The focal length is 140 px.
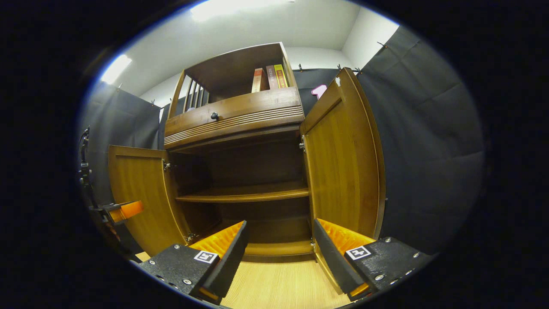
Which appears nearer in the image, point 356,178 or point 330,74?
point 356,178

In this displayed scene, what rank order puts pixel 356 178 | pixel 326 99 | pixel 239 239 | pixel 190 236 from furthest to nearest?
1. pixel 190 236
2. pixel 326 99
3. pixel 356 178
4. pixel 239 239

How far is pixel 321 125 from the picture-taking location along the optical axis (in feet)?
0.726

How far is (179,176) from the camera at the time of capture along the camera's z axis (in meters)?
0.479

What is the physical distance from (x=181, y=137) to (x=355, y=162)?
473 mm

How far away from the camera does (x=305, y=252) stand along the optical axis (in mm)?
422

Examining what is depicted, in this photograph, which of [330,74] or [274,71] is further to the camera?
[330,74]

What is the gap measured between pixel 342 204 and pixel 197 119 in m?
0.446

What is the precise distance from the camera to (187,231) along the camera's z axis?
0.426 m

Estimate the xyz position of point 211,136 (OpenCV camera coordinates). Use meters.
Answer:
(-0.184, -0.070, 0.357)

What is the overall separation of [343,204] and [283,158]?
53.7 cm

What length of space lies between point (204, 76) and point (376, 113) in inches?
43.04

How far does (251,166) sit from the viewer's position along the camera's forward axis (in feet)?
2.331

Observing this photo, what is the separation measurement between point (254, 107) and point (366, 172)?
1.085 feet

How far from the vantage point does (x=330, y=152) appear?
0.202 meters

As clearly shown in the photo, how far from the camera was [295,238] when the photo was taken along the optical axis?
54.6cm

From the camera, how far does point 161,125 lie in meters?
0.753

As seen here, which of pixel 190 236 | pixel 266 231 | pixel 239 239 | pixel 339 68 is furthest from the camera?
pixel 339 68

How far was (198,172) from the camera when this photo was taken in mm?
634

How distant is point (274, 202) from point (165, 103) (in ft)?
3.979

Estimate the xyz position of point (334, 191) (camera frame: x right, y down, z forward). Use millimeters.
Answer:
(95, 60, 200)

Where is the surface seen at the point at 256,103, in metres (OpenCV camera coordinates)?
(-0.054, -0.171, 0.352)

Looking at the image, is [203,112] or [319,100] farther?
[203,112]
